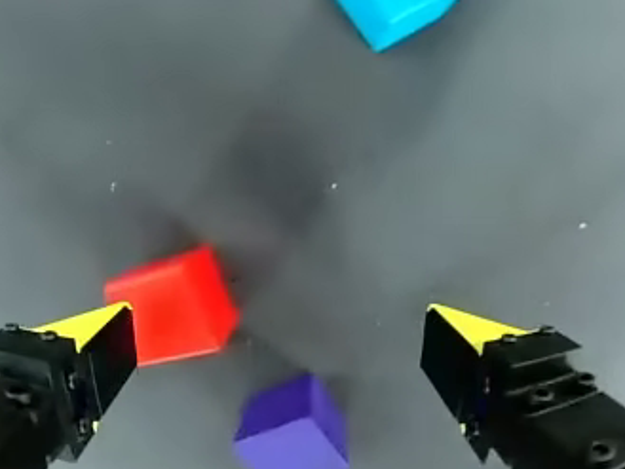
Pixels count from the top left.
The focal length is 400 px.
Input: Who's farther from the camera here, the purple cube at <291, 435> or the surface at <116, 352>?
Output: The purple cube at <291, 435> lies farther out.
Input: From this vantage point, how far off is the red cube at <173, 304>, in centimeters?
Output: Close to 11.4 centimeters.
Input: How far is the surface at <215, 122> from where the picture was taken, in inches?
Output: The camera is 5.2 inches from the surface at <215, 122>.
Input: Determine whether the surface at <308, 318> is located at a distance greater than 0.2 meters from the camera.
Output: nope
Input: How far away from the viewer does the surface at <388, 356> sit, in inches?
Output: Approximately 5.7 inches.
